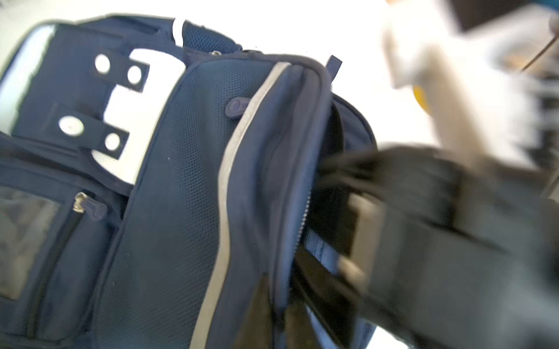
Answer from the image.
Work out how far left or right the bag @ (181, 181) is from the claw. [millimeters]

Left 76 mm.

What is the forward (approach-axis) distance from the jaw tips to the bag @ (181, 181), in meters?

About 0.071 m.

